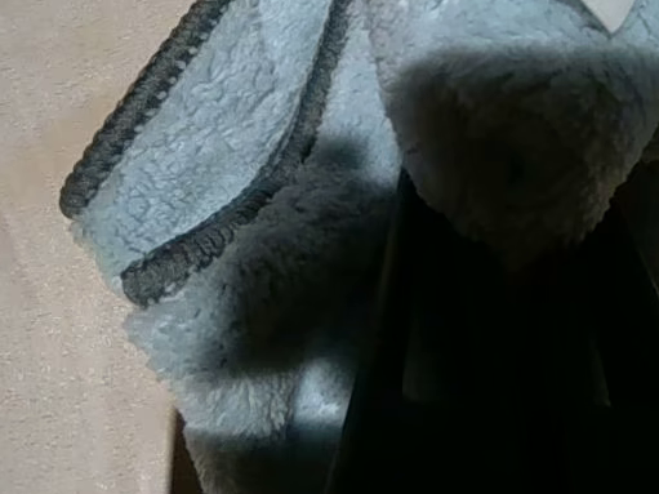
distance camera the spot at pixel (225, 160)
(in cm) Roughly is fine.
Approximately 12 centimeters.

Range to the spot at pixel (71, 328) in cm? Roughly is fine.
Approximately 15 centimeters.

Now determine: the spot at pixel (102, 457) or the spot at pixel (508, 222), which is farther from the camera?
The spot at pixel (102, 457).

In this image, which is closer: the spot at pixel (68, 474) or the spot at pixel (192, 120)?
The spot at pixel (192, 120).

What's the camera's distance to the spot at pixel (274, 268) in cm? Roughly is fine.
Approximately 11 centimeters.

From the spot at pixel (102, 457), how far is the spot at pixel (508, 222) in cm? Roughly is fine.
Approximately 8 centimeters.

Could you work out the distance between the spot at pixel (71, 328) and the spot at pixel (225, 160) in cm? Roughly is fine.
Approximately 5 centimeters.

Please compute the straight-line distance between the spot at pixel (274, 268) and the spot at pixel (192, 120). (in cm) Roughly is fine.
Approximately 2 centimeters.

